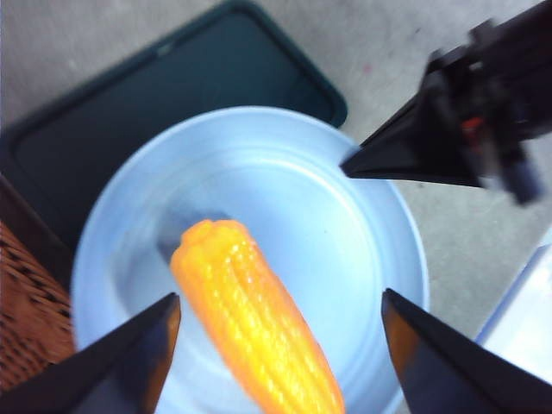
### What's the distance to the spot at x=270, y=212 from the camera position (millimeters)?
266

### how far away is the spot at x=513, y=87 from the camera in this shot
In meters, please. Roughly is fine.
0.18

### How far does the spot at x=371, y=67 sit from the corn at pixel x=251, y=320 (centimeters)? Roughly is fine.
32

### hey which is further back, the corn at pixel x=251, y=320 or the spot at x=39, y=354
spot at x=39, y=354

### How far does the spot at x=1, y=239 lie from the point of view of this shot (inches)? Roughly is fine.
9

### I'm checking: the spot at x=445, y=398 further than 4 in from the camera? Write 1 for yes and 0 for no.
0

